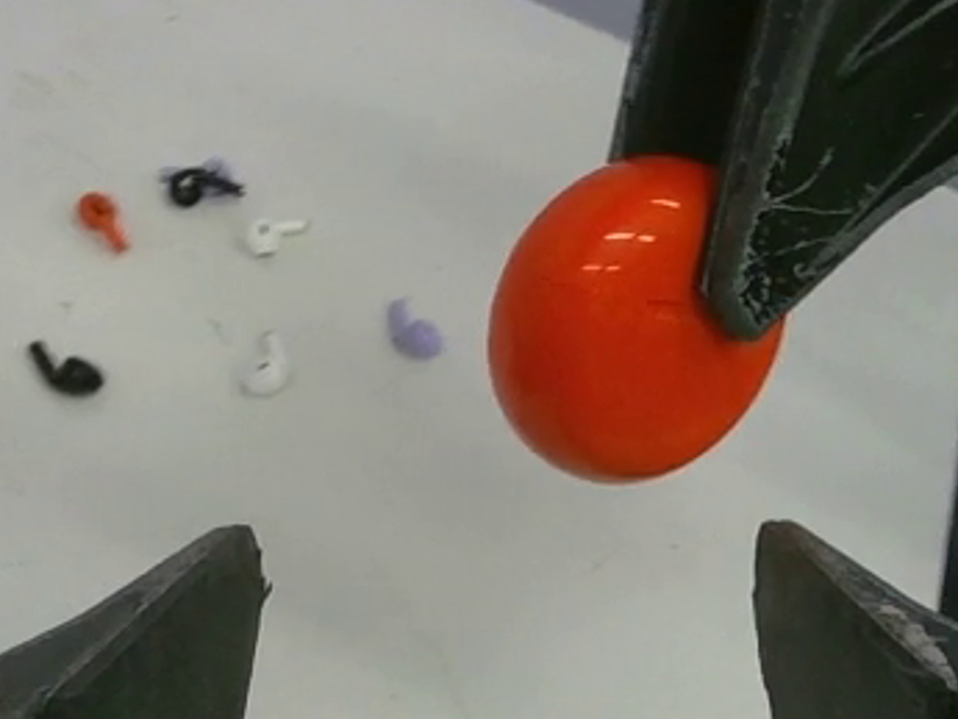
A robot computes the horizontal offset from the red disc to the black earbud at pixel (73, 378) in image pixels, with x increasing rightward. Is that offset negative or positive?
negative

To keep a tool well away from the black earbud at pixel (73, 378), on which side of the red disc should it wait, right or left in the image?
right

